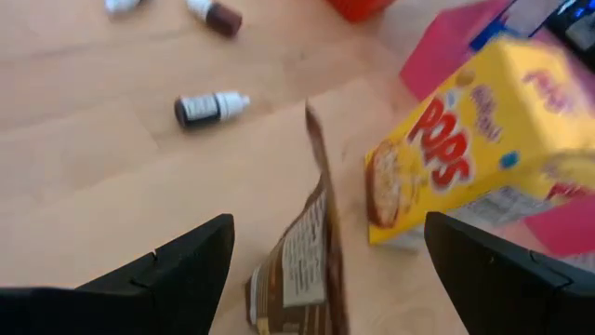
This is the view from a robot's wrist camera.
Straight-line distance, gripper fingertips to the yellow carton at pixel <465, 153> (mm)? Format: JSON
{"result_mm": 85}
